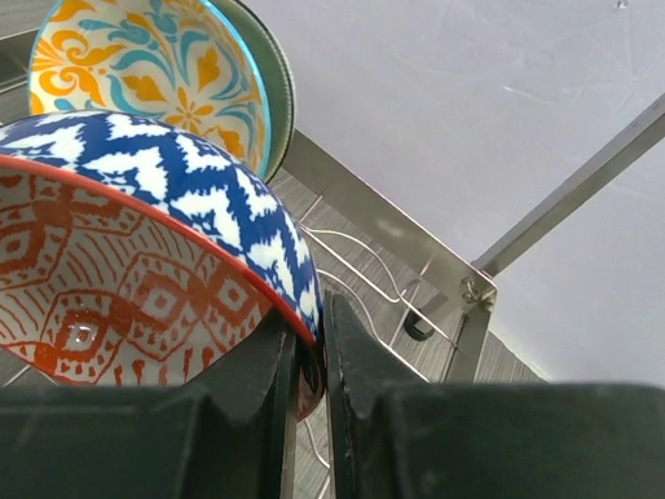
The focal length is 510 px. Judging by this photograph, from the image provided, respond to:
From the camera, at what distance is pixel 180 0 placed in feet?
0.692

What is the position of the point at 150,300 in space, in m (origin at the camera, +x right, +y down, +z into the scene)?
(-0.067, 0.019, 0.186)

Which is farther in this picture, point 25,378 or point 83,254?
point 25,378

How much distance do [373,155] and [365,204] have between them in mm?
150

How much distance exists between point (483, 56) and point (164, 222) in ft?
1.138

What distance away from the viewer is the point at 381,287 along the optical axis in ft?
1.242

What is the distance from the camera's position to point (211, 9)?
0.202 metres

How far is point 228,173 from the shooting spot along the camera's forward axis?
0.364 ft

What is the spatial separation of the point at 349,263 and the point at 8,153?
296mm

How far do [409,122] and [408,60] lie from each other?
0.050m

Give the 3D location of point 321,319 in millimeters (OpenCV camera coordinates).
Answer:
(-3, 17, 125)

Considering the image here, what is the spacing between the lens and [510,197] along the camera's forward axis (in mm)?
420

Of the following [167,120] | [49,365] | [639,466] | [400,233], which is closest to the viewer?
[639,466]

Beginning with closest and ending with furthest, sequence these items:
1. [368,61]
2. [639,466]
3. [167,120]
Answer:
[639,466], [167,120], [368,61]

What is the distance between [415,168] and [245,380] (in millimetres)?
387

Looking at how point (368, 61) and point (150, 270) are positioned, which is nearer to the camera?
point (150, 270)

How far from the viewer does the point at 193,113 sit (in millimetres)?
268

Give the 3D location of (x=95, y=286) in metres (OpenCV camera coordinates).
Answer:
(-0.086, 0.013, 0.180)

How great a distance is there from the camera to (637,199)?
0.375m

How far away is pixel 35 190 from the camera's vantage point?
6.02 inches

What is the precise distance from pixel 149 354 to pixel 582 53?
33.6 cm

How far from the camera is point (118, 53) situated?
25.3 cm
